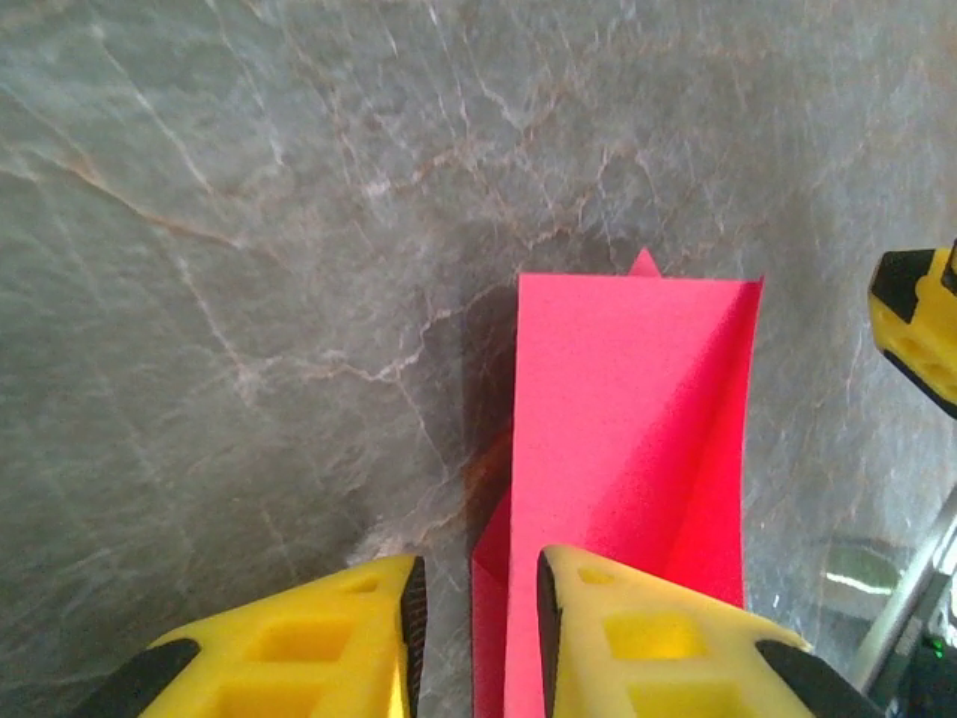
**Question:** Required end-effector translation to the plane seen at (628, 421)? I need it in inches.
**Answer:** 1.3 to the right, 0.2 up, 1.6 forward

